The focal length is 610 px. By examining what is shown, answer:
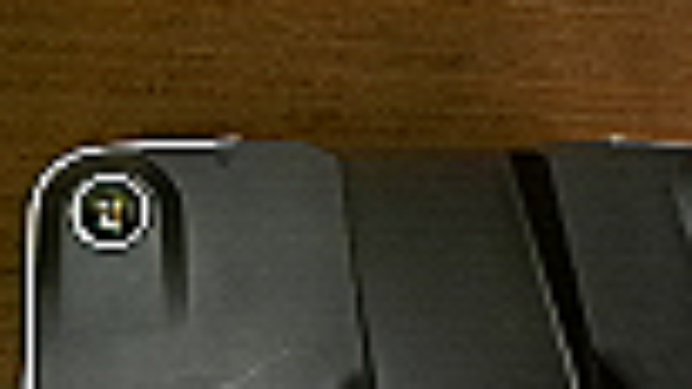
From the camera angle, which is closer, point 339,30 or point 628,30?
point 339,30

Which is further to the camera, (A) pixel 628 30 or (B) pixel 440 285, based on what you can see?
(A) pixel 628 30

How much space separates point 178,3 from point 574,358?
2.010 ft

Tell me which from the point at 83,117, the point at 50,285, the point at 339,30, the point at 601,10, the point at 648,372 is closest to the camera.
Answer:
the point at 50,285

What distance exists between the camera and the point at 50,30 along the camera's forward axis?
72.4 centimetres

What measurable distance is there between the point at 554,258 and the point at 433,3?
1.598 ft

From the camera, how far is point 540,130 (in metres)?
0.882

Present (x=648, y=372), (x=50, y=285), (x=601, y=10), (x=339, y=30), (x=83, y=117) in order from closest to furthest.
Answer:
(x=50, y=285) < (x=648, y=372) < (x=83, y=117) < (x=339, y=30) < (x=601, y=10)

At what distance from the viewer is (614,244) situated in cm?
52.8

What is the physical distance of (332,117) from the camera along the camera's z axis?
0.795 m

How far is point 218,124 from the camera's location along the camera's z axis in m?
0.750

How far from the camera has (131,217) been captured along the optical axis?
422 mm

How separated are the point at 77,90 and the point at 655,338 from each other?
0.654 meters

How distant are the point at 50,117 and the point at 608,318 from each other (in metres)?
0.617

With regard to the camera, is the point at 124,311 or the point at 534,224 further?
the point at 534,224

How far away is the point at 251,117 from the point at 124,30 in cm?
18.5

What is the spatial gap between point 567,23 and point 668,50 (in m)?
0.180

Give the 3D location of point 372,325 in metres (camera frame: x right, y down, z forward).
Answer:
(0.021, 0.105, 0.482)

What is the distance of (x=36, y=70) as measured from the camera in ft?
2.328

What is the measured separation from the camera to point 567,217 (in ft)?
1.723

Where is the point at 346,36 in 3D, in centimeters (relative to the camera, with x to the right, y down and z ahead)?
(0.0, -21.1, 83.4)

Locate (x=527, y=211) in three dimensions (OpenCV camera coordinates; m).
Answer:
(0.165, 0.016, 0.560)

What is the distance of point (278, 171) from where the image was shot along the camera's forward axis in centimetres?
47.3
